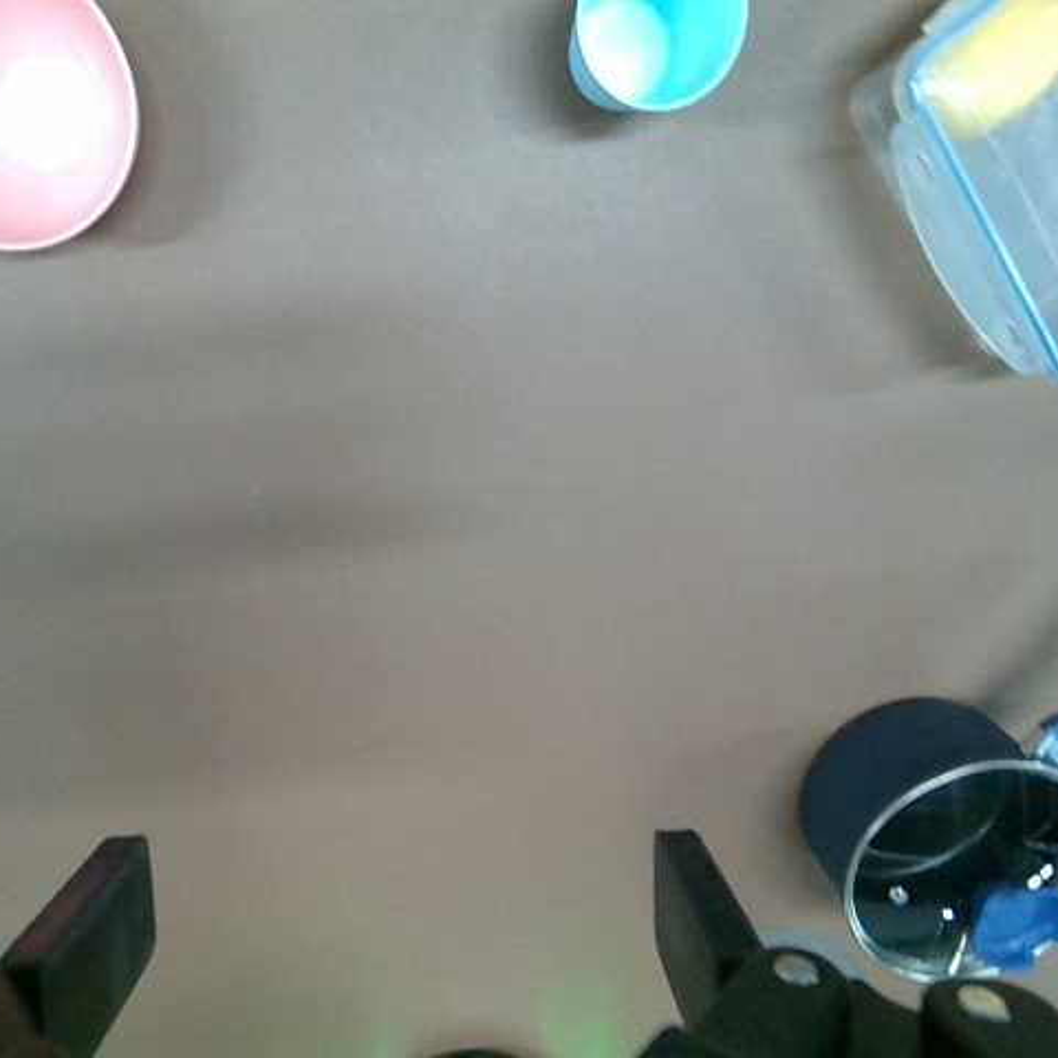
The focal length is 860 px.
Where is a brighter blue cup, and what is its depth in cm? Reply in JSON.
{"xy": [642, 54], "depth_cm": 45.6}
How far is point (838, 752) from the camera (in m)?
0.59
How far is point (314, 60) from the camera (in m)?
0.45
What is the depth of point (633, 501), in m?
0.54
